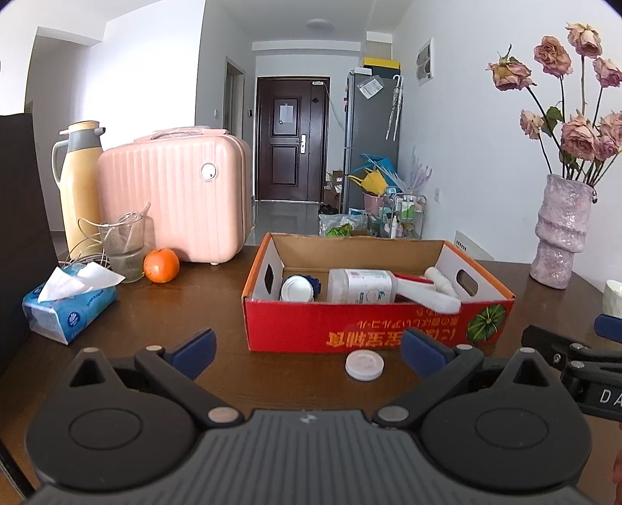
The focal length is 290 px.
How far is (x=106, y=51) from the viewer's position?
2.023 metres

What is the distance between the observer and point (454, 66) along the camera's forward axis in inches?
52.37

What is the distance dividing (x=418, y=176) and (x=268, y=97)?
3.248m

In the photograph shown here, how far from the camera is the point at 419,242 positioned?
1.667 ft

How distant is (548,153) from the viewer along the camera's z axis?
685 millimetres

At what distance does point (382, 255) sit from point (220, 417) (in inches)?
19.08

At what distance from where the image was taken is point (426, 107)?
1.929 meters

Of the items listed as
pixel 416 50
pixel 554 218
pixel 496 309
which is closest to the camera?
pixel 496 309

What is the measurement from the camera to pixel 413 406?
0.205ft

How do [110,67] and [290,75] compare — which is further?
[290,75]

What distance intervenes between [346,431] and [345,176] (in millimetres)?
3135

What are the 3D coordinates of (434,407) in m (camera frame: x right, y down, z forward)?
(0.031, 0.037, 0.061)

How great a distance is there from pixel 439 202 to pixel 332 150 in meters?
3.112

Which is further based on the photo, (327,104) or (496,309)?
(327,104)

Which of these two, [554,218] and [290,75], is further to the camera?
[290,75]

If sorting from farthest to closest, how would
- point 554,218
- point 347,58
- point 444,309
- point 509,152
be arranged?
point 347,58, point 509,152, point 554,218, point 444,309

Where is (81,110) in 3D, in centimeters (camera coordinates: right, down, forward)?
(-267.9, -174.8, 227.4)

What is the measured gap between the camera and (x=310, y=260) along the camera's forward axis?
51.8cm

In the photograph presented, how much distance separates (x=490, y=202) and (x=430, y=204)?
0.794 m

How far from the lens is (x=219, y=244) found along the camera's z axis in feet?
1.651

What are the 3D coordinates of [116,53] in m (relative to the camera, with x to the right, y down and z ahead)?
(-2.113, -2.262, 2.042)

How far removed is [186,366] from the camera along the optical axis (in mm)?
103

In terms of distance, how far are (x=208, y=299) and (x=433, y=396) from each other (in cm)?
39.9
